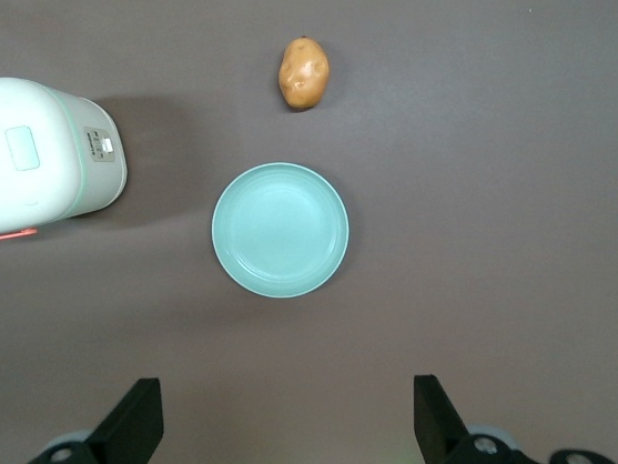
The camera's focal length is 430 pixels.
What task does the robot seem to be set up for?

Possibly picking up and moving food or kitchen items.

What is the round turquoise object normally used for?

It is a plate, normally used for holding or serving food.

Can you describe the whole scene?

A plain grey-brown surface is seen from above, with a round turquoise plate near the middle and a potato above it. A white appliance with rounded corners, which looks like a rice cooker, is partly in view on the left. Two black gripper fingers reach in from the bottom edge.

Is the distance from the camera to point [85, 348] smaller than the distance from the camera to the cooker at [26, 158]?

No

